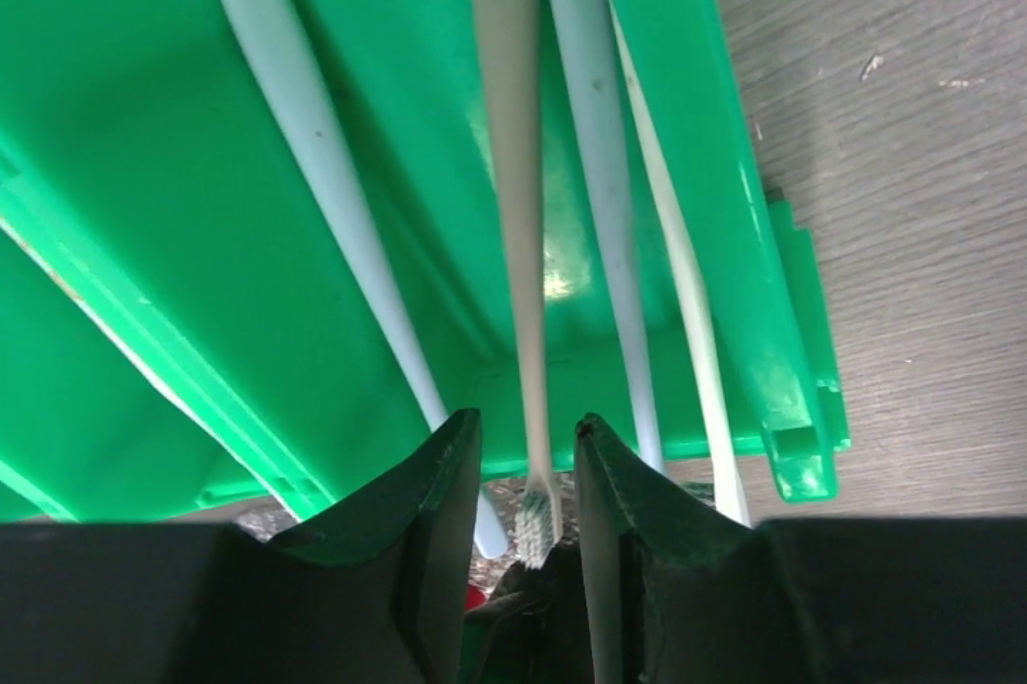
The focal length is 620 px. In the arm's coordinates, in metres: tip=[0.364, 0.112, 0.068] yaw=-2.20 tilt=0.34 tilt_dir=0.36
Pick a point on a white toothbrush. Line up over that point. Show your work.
White toothbrush: at (268, 29)
Spot straight below the gripper: (539, 386)
Offset right in the picture ≈ -0.069 m
Offset up in the picture ≈ 0.076 m
Picture right, in the arm's axes = (cos(yaw), sin(yaw)) = (cos(-2.20), sin(-2.20)) = (-0.589, -0.808)
Picture up, in the arm's axes = (-sin(yaw), cos(yaw)) = (0.808, -0.589)
Move = offset right · picture right + offset up · picture up = -0.069 · (-0.589, -0.808) + 0.076 · (0.808, -0.589) = (0.102, 0.011) m
Goal = tip + move = (0.364, 0.112) + (0.102, 0.011) = (0.466, 0.123) m
Length of the move = √(0.102² + 0.011²) = 0.103 m
Lined up before moving (within 0.02 m)? 0.103 ≥ 0.02, so no
